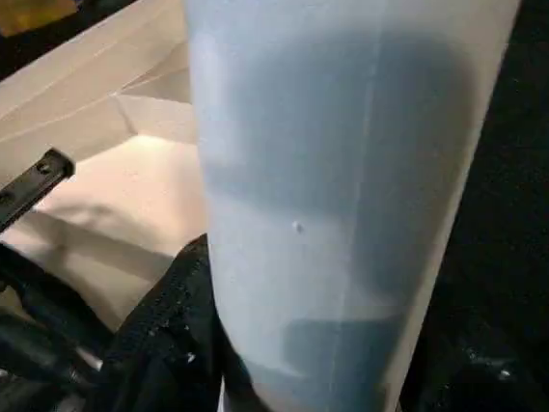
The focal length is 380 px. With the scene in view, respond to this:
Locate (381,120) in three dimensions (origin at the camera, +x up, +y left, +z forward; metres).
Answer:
(0.010, -0.013, 0.045)

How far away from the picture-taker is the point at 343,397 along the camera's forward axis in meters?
0.067

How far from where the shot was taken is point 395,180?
49 mm

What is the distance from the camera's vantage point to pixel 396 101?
0.044 m

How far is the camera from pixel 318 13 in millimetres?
42

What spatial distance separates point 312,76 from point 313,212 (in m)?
0.017

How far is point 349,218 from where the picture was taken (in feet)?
0.167

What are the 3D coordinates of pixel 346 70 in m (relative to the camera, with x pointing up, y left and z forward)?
(0.015, -0.008, 0.043)

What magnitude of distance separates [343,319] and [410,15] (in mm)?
42

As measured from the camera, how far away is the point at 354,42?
0.042 meters

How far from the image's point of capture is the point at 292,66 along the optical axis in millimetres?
44

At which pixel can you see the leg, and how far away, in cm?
(343,205), 5.0 cm

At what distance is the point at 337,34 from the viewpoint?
0.139 ft

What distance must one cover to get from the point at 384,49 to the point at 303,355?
4.8 cm
